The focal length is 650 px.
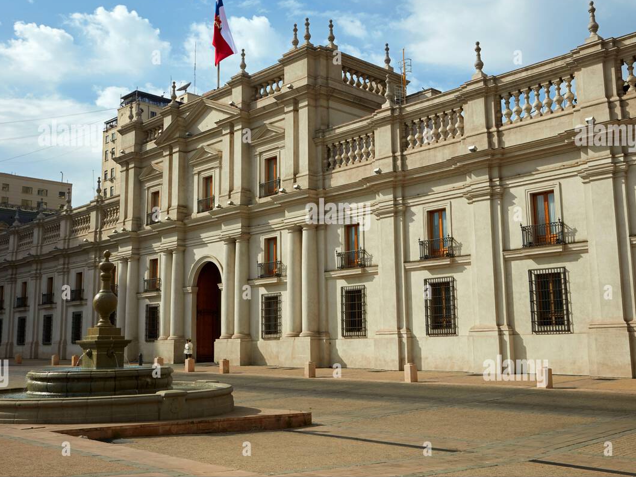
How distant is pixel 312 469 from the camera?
746 cm

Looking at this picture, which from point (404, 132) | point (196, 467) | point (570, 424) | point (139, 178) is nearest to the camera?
point (196, 467)

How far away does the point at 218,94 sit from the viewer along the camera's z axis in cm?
3608

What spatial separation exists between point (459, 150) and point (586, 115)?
504cm

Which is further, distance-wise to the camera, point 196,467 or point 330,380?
point 330,380

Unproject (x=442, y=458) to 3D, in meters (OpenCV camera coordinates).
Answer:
(1.61, 2.84, 8.32)

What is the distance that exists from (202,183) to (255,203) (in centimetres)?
518

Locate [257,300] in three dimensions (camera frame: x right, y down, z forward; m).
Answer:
(-2.99, 3.08, 32.09)

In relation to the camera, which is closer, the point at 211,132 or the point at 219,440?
the point at 219,440

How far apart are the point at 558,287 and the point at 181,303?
851 inches

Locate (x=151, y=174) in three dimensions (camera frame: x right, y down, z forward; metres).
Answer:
(-10.30, -3.97, 40.46)

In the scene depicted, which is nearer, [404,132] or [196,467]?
[196,467]

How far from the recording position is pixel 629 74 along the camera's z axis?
67.4 ft

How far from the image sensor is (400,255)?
26279mm

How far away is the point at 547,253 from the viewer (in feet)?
71.3

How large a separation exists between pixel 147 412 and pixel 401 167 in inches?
697

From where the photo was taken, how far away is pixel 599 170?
2053 cm

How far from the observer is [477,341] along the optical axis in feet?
75.1

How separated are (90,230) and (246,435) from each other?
128 feet

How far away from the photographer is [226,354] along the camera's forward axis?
3231 centimetres

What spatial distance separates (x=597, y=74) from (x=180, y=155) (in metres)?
23.9

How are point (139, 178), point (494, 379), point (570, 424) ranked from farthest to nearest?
1. point (139, 178)
2. point (494, 379)
3. point (570, 424)

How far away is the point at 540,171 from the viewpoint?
22.5 metres
